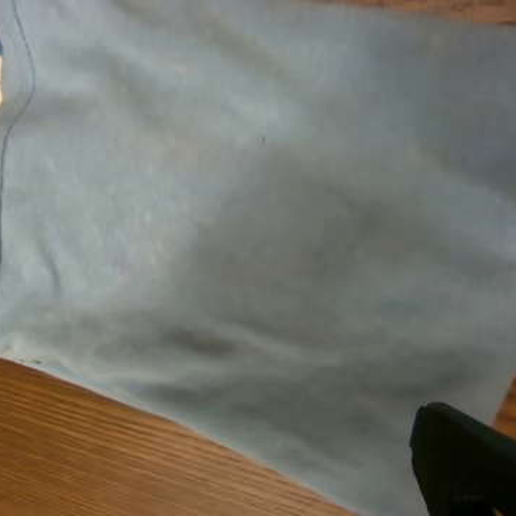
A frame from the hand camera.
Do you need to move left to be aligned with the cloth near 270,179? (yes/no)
No.
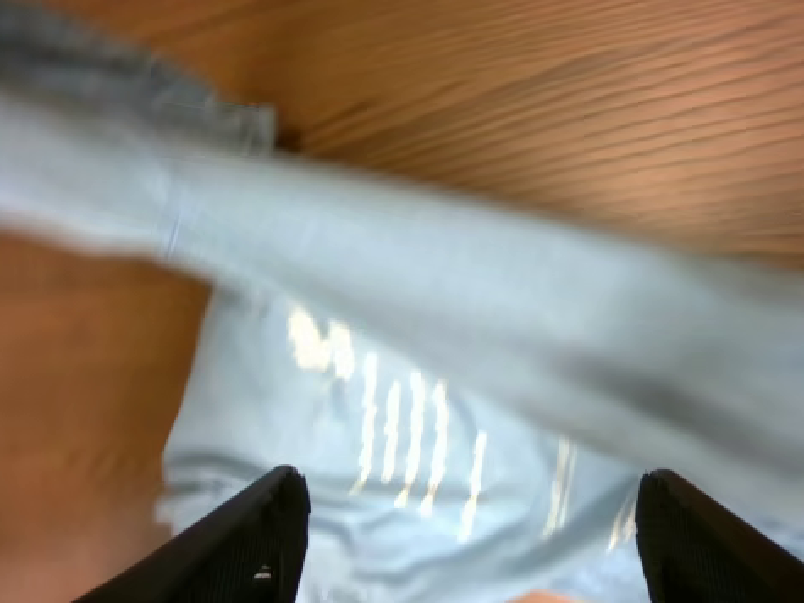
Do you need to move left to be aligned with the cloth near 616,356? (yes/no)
No.
